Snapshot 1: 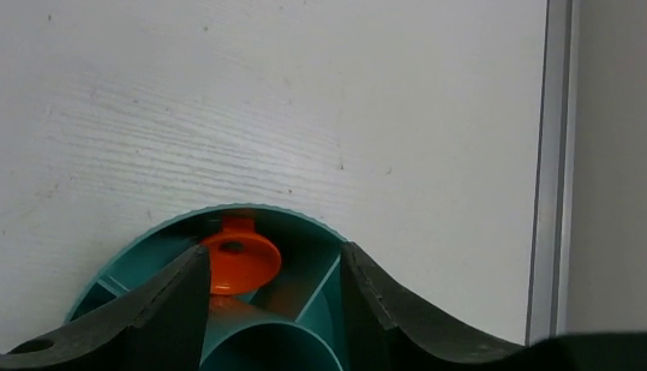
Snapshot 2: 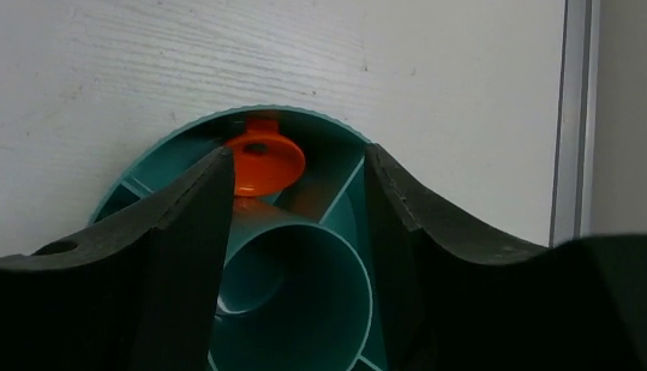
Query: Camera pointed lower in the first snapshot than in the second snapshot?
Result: no
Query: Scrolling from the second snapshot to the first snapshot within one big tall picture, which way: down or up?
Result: up
